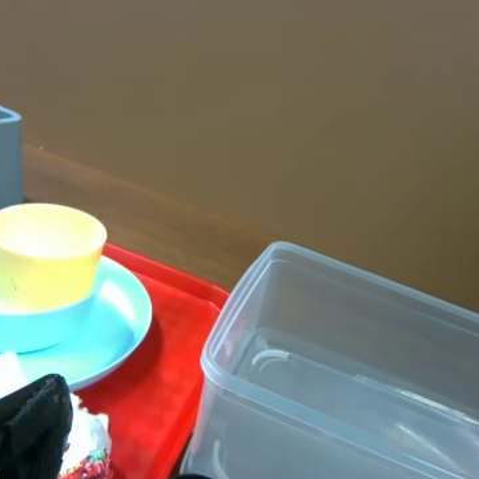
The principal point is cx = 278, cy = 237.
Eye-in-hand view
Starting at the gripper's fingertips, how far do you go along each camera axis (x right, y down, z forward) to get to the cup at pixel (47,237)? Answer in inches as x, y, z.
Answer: (-6.5, -1.4, 8.4)
